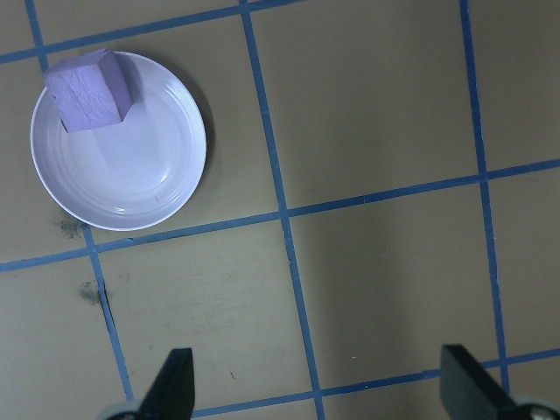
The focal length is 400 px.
**Question:** If you stretched a string from the purple block located at x=87, y=87 straight to pixel x=61, y=67, how long would it be?
**Answer:** Roughly 0.033 metres.

**Question:** Does the camera see pixel x=186, y=245 from a shorter distance than the purple block located at x=87, y=87?
**Answer:** No.

**Question:** Is it pixel x=61, y=67 or pixel x=88, y=321 that's farther from the camera?
**Answer:** Pixel x=88, y=321.

